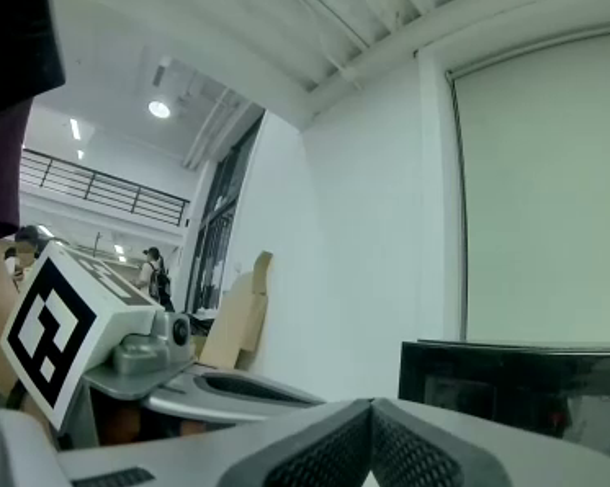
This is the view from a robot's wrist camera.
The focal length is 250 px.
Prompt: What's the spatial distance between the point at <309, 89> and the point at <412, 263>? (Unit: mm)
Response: ~1754 mm

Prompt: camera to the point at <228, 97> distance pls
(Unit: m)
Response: ~4.311 m

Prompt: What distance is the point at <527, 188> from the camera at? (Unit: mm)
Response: ~731 mm

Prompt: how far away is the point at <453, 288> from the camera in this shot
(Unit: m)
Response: ~0.791 m

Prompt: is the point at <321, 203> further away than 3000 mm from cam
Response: no

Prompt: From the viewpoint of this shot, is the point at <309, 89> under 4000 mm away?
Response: yes

